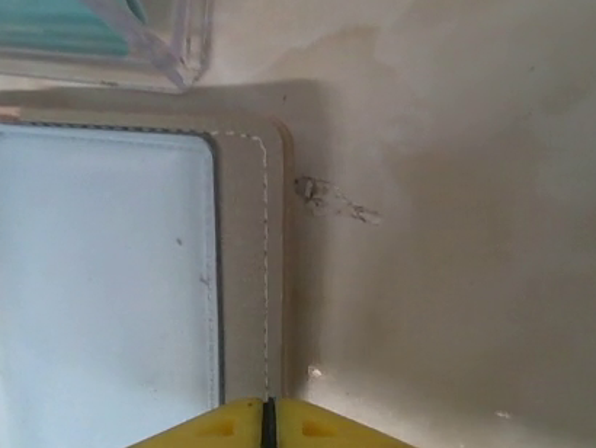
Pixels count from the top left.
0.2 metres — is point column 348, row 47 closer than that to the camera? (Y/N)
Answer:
Y
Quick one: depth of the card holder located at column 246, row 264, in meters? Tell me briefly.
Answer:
I'd say 0.106 metres.
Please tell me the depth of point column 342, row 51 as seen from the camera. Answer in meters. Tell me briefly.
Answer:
Point column 342, row 51 sits about 0.098 metres away.
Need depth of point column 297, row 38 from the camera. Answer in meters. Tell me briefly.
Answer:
Its depth is about 0.100 metres.
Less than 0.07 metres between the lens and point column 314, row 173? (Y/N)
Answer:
N
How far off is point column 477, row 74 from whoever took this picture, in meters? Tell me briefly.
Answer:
I'd estimate 0.093 metres.
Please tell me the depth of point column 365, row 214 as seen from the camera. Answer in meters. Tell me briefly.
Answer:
The camera is 0.103 metres from point column 365, row 214.
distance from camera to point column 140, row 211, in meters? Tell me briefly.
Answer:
The camera is 0.106 metres from point column 140, row 211.
